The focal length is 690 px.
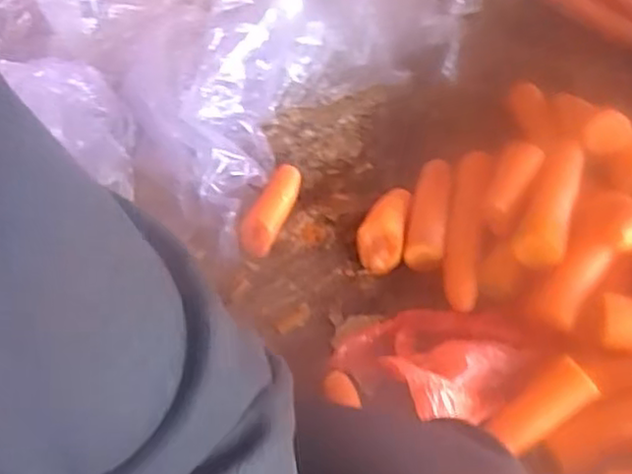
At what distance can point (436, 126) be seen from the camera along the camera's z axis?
2.878ft

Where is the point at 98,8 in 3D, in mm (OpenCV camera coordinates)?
(-264, -276, 809)

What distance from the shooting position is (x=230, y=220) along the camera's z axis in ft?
2.133

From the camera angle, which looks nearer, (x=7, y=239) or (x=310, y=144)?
(x=7, y=239)

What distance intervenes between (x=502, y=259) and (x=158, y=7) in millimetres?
503

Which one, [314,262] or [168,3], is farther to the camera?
[168,3]

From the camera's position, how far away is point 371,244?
692mm

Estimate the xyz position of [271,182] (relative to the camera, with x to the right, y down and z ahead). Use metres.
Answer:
(-0.050, -0.060, 0.746)

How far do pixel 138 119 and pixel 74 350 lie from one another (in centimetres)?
58.8

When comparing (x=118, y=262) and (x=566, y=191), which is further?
(x=566, y=191)

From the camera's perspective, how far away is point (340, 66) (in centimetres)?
86.3

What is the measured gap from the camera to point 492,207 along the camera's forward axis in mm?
680

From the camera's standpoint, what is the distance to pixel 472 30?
1.087 m

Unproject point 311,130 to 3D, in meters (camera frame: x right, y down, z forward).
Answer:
(-0.009, -0.133, 0.853)

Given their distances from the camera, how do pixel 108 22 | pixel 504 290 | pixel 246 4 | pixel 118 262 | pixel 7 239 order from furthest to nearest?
pixel 108 22 > pixel 246 4 > pixel 504 290 > pixel 118 262 > pixel 7 239

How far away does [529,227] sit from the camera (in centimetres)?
65.7

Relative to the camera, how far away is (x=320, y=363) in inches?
24.25

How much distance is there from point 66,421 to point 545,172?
0.565 metres

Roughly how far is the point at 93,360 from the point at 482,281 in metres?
0.499

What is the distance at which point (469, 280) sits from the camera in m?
0.665

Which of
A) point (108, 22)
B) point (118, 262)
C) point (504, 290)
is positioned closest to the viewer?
point (118, 262)

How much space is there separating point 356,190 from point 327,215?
5.5cm

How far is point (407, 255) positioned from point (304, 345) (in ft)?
0.456
